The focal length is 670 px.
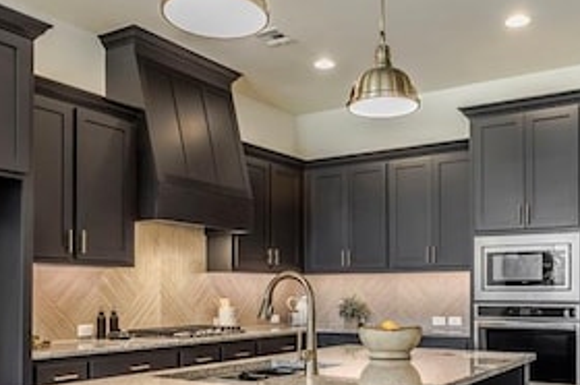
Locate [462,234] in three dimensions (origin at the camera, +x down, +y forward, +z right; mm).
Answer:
(365, 5518, 1456)

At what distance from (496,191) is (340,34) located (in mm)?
1618

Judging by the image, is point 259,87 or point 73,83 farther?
point 259,87

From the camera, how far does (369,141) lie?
6567mm

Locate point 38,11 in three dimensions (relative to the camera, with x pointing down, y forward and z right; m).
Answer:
(-1.13, 4.57, -1.60)

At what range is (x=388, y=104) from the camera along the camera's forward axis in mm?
3290

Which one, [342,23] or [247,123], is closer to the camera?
[342,23]

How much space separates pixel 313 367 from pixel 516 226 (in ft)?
9.20

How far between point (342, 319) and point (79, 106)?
10.3 feet

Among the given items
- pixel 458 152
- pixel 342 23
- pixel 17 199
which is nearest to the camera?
pixel 17 199

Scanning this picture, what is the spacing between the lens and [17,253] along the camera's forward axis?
3523 millimetres

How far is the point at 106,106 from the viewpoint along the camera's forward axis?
455cm

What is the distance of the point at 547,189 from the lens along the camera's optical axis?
4778mm

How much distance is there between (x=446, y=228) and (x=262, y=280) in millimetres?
1794

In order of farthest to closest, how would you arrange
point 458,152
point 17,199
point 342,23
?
1. point 458,152
2. point 342,23
3. point 17,199

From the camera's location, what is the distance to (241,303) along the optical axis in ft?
19.7

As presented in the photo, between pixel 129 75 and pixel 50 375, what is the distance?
2213 millimetres

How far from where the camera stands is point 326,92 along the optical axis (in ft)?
20.5

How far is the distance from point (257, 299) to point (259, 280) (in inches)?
7.0

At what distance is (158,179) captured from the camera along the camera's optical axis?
4.67 meters

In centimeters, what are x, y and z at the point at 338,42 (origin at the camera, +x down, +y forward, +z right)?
(-107, 504, 37)

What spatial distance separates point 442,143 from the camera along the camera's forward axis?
18.6 ft
